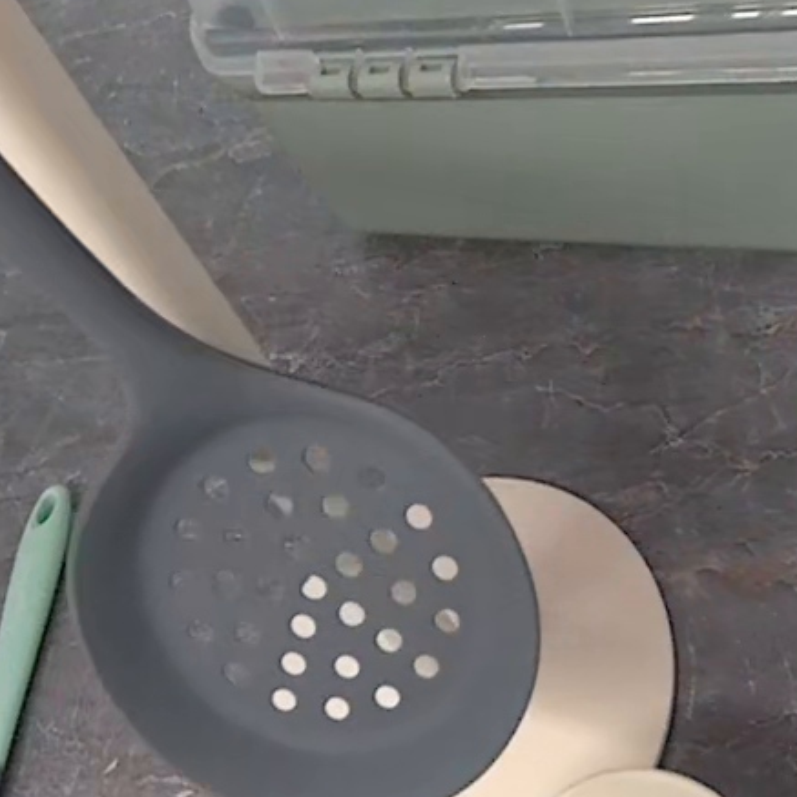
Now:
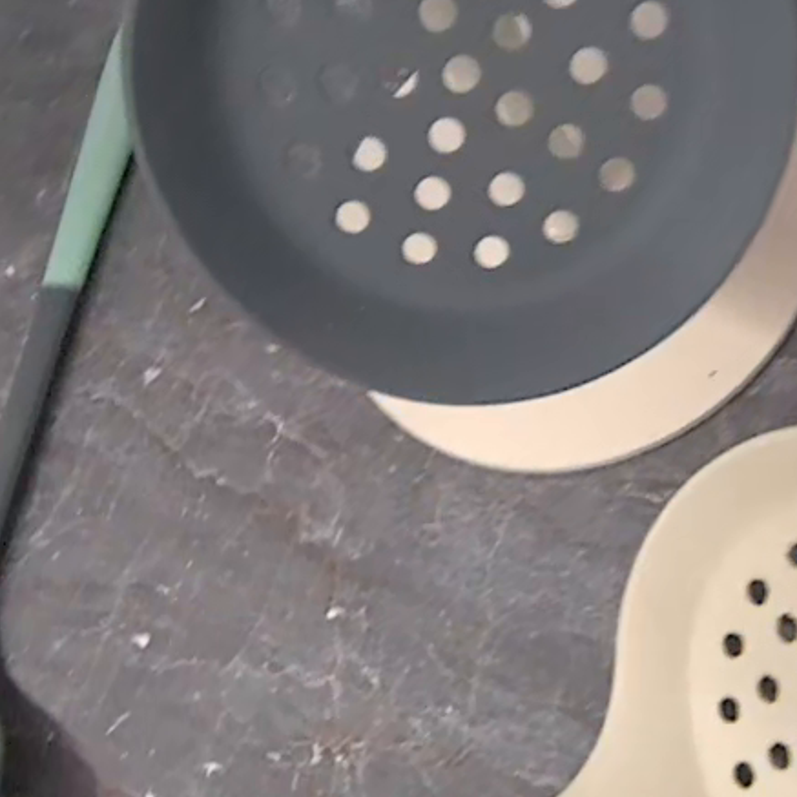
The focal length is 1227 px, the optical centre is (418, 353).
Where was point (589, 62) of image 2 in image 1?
[404, 552]
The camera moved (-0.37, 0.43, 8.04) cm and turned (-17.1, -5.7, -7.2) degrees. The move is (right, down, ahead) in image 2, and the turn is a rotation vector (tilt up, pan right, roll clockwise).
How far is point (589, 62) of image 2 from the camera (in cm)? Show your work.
In image 1: (404, 552)
Lens distortion: small, but non-square pixels can throw off triangulation
Estimated depth ≈ 21.0 cm
